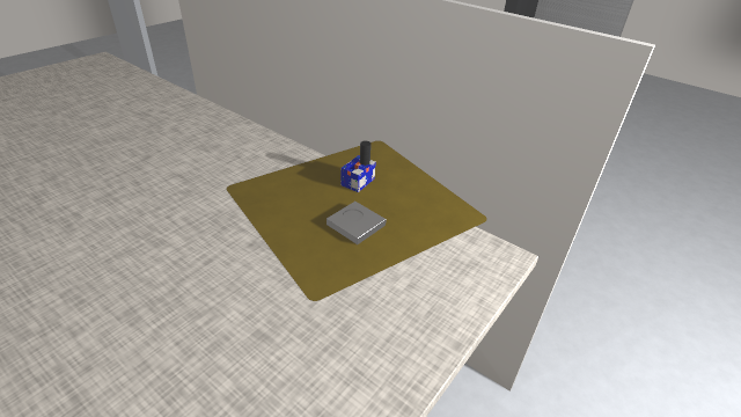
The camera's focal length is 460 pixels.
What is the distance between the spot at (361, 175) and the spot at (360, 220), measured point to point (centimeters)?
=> 13.7
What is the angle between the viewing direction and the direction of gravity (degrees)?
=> 53
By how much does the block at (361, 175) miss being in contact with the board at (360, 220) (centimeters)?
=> 5.6
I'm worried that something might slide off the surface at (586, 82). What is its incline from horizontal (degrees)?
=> 90
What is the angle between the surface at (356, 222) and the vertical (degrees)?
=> 84
